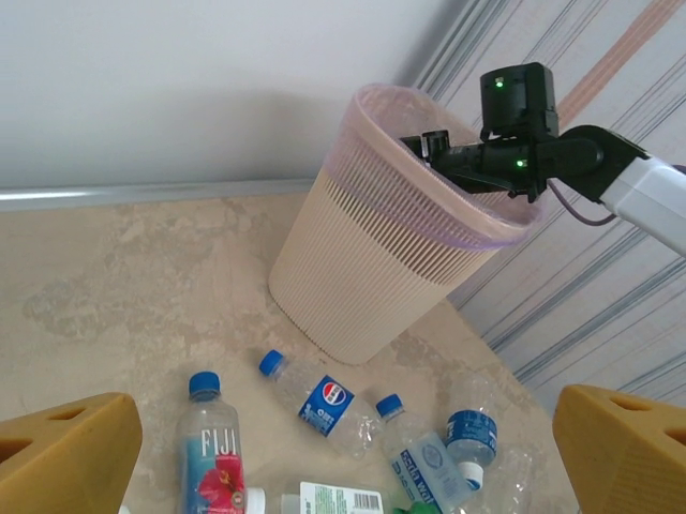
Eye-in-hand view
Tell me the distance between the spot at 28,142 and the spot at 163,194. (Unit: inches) around 7.1 inches
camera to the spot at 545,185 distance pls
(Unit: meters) around 0.426 meters
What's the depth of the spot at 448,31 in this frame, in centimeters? around 82.2 centimeters
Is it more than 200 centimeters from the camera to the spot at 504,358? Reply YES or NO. NO
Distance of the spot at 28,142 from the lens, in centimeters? around 55.2 centimeters
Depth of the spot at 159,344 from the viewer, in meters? around 0.471 meters
